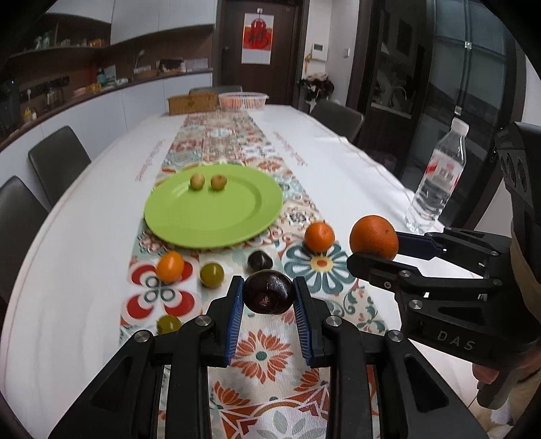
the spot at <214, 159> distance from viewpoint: 45.3 cm
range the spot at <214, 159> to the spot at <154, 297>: 34.7 cm
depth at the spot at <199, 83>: 146.6 cm
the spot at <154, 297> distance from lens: 19.9 cm
